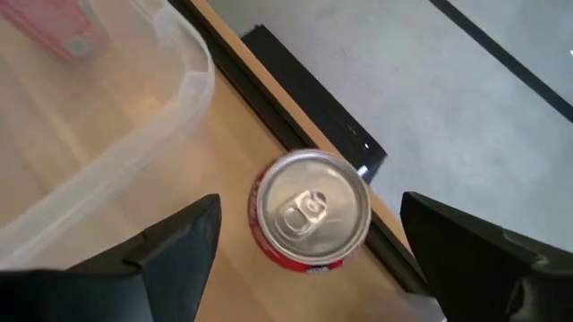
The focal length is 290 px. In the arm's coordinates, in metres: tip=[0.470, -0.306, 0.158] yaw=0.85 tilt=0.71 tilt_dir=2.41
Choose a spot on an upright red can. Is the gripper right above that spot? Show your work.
Upright red can: at (310, 209)
Where the gripper would land: (307, 224)
Gap right in the image ≈ 0.002 m
Gap up in the image ≈ 0.007 m
Image right, in the arm's axes = (cos(yaw), sin(yaw)) = (cos(0.85), sin(0.85)) = (0.660, 0.751)
Image up, in the arm's axes = (-sin(yaw), cos(yaw)) = (-0.751, 0.660)
Move = gap right · image right + gap up · image up = 0.002 · (0.660, 0.751) + 0.007 · (-0.751, 0.660) = (-0.004, 0.006) m
Goal = tip + move = (0.470, -0.306) + (-0.004, 0.006) = (0.466, -0.300) m
Length of the move = √((-0.004)² + 0.006²) = 0.007 m
Lined up (within 0.02 m)? 0.007 < 0.02, so yes
